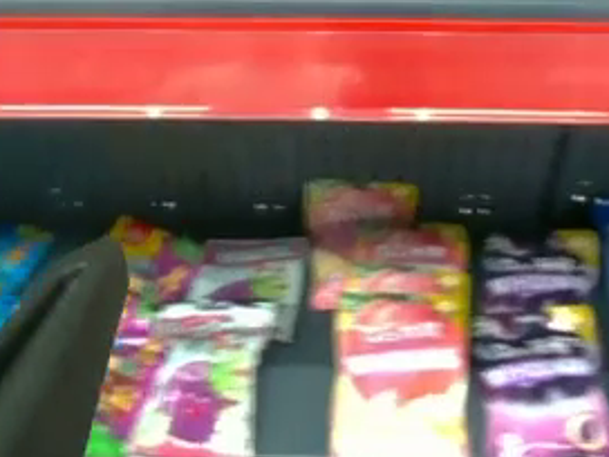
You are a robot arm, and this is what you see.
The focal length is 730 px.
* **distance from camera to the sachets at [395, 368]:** 62.7 cm
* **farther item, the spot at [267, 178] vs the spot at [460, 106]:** The spot at [267, 178]
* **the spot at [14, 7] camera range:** 31.4 cm
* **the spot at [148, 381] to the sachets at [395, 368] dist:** 21.5 cm
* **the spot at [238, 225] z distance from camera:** 80.0 cm
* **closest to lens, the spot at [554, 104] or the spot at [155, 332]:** The spot at [554, 104]
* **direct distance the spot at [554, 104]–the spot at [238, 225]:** 53.5 cm
